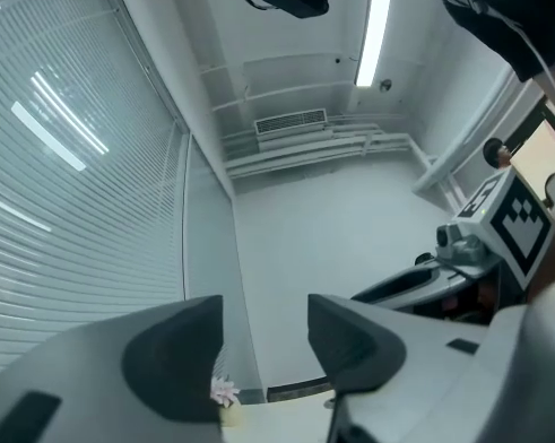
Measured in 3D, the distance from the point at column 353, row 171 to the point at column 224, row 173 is seven feet.
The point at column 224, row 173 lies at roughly seven feet from the camera.
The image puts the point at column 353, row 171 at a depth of nine feet.
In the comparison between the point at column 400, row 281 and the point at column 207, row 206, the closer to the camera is the point at column 400, row 281.
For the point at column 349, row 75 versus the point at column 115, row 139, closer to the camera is the point at column 115, row 139.
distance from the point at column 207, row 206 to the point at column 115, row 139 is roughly three feet
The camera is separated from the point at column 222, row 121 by seven feet.
